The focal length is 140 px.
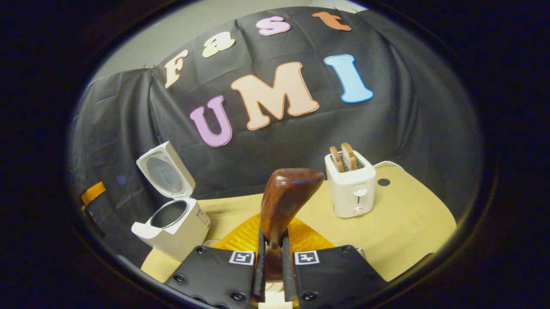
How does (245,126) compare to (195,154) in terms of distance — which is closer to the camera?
(245,126)

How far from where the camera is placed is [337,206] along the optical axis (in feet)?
1.210

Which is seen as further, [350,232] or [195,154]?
[195,154]

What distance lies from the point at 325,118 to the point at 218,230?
0.747 m

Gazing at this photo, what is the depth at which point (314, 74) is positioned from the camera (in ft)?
1.779

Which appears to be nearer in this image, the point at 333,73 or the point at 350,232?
the point at 350,232

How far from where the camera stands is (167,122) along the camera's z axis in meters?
0.713

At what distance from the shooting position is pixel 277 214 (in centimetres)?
8.2

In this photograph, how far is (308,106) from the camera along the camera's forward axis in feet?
2.010

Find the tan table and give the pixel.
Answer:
[408, 218]

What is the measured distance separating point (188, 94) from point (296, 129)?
699 mm

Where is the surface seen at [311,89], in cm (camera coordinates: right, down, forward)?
(17.7, -37.1, 57.6)

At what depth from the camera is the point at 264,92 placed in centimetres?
61.6

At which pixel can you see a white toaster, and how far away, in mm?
(352, 189), 313 mm

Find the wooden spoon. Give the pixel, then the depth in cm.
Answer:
(285, 199), 7.7 cm

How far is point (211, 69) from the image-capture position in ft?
1.914

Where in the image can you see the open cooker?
(171, 222)

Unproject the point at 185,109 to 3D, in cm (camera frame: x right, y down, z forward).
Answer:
(-55.6, -34.0, 68.1)

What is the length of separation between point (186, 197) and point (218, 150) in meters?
0.390

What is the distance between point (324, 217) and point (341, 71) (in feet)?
2.401

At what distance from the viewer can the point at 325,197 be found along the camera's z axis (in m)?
0.508
